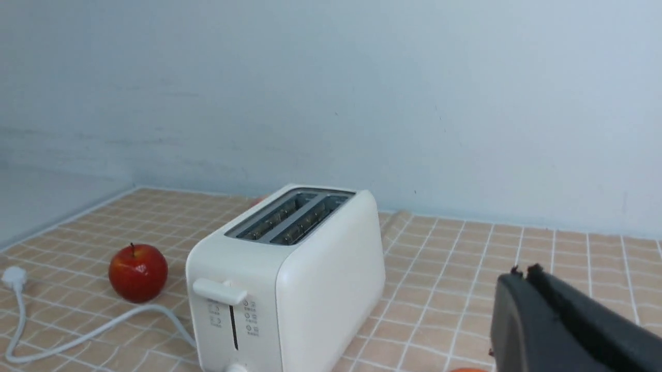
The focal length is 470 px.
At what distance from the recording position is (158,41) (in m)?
1.037

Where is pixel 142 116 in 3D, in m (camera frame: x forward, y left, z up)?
(1.148, 0.484, 0.190)

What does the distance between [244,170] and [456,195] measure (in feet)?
1.591

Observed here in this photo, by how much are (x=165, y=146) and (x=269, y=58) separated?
0.395 meters

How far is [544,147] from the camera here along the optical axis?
2.528 feet

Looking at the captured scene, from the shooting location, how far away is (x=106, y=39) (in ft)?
3.605

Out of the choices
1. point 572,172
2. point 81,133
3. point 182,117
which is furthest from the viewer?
point 81,133

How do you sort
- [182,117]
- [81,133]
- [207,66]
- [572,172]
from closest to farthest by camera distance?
[572,172] < [207,66] < [182,117] < [81,133]

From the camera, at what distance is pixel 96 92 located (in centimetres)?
118.3

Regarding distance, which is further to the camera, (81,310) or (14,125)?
(14,125)

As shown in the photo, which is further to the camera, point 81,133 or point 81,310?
point 81,133

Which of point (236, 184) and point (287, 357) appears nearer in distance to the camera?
point (287, 357)

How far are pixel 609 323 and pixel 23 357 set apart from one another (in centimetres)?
70.4

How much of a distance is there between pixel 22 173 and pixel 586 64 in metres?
1.510

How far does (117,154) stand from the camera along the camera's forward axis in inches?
48.73

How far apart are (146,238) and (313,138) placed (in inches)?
14.96

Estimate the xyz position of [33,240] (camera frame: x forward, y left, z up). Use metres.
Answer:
(0.962, 0.628, -0.094)

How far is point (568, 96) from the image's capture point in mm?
731

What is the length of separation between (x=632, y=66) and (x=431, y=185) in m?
0.364

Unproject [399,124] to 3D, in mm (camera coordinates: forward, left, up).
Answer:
(869, -107, 130)

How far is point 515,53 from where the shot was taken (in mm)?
740

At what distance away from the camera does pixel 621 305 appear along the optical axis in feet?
1.898

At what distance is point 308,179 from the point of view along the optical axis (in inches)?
39.53
